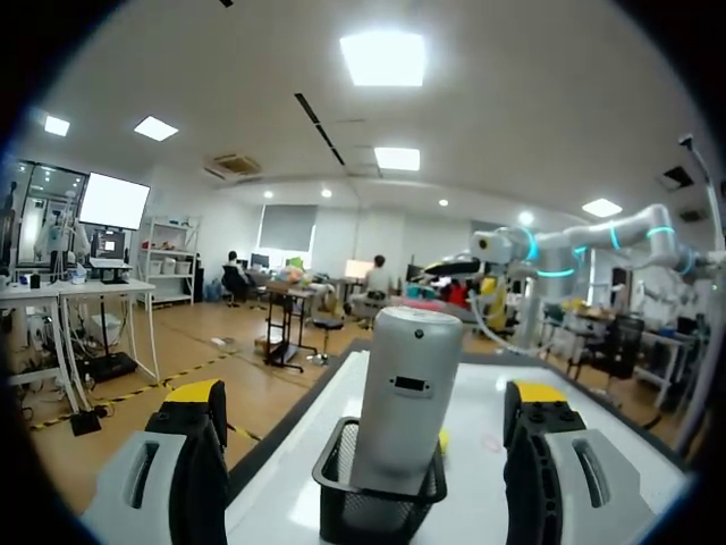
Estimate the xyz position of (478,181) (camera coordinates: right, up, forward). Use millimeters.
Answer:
(1739, 1586, 3310)

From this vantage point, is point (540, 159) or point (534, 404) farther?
point (540, 159)

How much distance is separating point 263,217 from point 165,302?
302.7 cm

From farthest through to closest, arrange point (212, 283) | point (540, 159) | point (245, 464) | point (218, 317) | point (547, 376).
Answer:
point (212, 283) > point (218, 317) > point (540, 159) > point (547, 376) > point (245, 464)

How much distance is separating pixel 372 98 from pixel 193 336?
3238 mm

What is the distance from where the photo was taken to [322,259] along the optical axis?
4.97 metres

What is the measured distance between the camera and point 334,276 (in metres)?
4.91

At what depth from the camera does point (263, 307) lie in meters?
4.66

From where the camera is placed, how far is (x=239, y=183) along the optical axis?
4.13 meters

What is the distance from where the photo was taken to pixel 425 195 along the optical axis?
4156mm

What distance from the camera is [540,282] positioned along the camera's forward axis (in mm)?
503

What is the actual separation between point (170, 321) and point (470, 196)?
5183 millimetres

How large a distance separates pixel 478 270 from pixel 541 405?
1.620 ft

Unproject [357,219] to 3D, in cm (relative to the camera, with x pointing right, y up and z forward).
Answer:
(-22.5, 127.7, 491.8)

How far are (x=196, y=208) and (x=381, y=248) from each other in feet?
12.99

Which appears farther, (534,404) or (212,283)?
(212,283)

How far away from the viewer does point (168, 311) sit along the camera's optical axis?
284.3 cm

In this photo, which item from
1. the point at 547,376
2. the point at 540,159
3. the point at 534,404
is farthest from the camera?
the point at 540,159

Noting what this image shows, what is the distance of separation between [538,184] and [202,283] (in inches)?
247.91

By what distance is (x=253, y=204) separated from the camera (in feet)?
17.16

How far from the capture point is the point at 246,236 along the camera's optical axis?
518.4cm

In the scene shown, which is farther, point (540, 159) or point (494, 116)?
point (540, 159)

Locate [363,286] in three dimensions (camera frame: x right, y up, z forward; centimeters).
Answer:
(-9.6, -11.0, 451.0)
